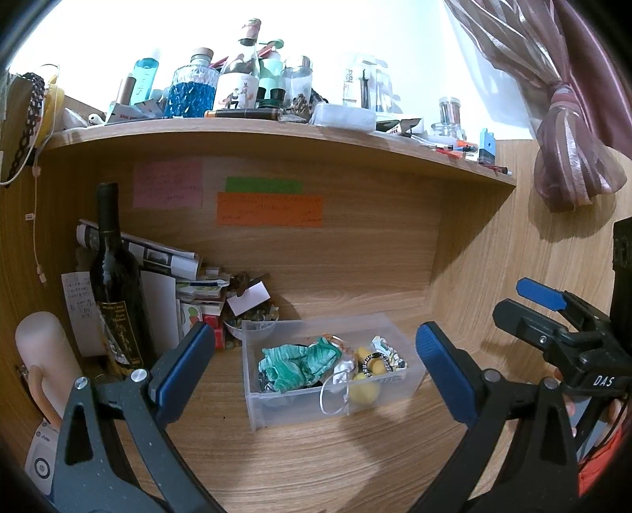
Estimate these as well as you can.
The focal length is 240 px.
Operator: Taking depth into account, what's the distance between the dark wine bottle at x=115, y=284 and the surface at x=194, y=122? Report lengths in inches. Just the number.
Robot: 7.6
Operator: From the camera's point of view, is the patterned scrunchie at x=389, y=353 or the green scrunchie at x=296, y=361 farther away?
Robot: patterned scrunchie
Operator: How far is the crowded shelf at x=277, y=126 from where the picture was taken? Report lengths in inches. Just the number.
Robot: 8.4
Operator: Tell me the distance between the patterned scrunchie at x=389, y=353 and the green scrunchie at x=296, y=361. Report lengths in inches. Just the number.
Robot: 6.1
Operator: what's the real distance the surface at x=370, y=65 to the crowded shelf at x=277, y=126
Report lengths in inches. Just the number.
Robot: 13.0
